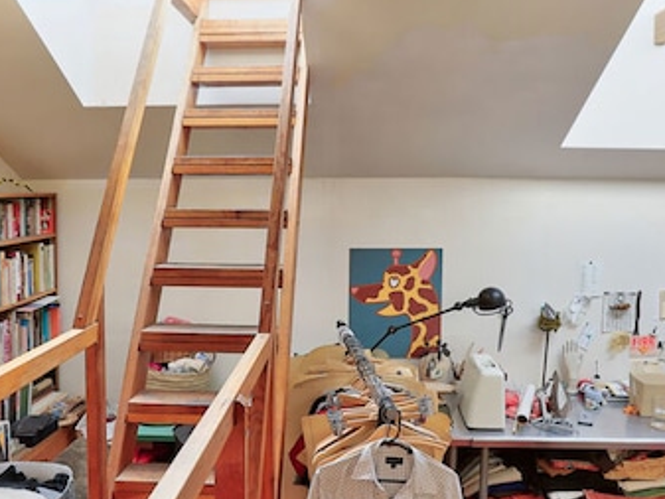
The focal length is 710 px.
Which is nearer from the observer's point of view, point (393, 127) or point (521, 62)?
point (521, 62)

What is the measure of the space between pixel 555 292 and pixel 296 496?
1921 mm

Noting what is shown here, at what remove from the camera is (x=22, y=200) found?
405cm

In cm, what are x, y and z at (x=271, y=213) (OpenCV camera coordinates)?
(-20, -11, 233)

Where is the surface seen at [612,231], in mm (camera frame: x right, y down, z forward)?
(1644, -101, 4129)

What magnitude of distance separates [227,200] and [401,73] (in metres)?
1.43

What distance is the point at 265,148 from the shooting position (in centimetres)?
392

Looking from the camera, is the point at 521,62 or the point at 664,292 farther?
the point at 664,292

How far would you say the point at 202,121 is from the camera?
3044mm

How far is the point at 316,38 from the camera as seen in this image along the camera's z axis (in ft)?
9.81

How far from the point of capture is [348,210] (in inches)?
165

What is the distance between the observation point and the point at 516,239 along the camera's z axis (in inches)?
163

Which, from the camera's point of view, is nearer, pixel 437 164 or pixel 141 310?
pixel 141 310

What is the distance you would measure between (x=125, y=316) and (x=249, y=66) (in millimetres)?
1784

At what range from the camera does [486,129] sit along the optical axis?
11.9 ft

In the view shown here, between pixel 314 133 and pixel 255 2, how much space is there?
686 mm

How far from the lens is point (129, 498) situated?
7.08ft

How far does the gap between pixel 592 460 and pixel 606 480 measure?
0.44 ft

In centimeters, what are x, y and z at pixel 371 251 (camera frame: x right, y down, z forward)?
(23, 2, 417)

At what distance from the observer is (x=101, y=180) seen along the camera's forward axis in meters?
4.27

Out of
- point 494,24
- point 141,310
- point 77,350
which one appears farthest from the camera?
point 494,24

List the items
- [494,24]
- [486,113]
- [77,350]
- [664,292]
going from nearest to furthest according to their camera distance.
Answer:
[77,350], [494,24], [486,113], [664,292]

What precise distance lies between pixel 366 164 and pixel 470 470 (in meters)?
1.75
